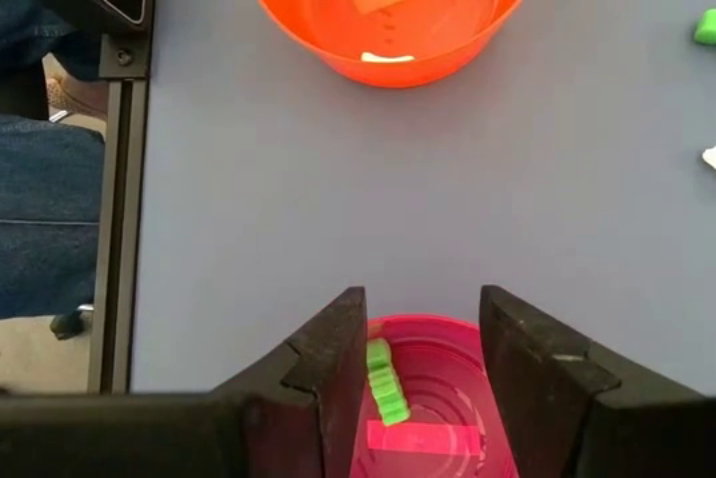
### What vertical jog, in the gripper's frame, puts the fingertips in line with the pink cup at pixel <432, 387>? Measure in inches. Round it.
down: 3in

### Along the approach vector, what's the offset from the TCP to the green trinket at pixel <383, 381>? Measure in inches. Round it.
2in

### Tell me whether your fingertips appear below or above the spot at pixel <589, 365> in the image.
above

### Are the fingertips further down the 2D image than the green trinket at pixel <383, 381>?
no

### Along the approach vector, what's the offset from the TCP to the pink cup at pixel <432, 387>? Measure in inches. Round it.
2in

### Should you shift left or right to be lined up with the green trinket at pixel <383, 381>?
left

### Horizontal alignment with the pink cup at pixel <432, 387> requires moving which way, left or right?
right

